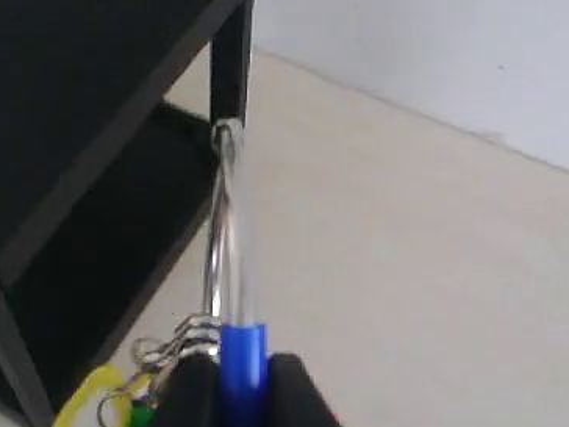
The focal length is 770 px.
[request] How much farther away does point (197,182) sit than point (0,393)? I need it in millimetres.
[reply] 102
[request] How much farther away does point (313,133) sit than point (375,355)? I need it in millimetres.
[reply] 100
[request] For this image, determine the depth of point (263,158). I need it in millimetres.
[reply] 557
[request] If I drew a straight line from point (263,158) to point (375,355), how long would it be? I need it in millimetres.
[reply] 167
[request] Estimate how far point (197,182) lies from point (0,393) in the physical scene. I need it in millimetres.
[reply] 185
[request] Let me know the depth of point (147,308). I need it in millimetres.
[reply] 484
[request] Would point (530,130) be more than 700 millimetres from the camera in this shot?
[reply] No.
